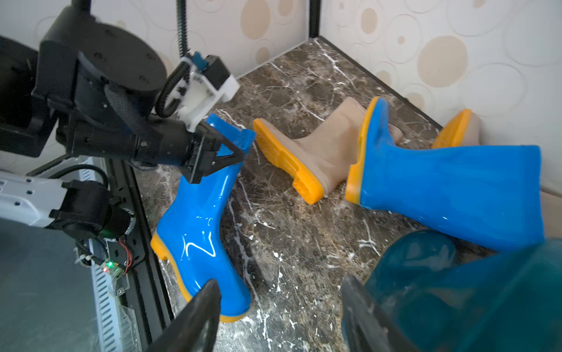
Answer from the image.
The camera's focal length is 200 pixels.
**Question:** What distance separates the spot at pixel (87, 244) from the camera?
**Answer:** 42.7 centimetres.

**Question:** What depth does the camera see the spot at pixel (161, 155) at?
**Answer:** 22.8 centimetres.

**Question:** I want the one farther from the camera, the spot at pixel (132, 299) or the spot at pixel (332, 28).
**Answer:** The spot at pixel (332, 28).

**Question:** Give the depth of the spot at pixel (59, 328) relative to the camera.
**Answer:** 37.7 centimetres.

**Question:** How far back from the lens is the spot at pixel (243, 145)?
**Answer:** 34.3 centimetres.

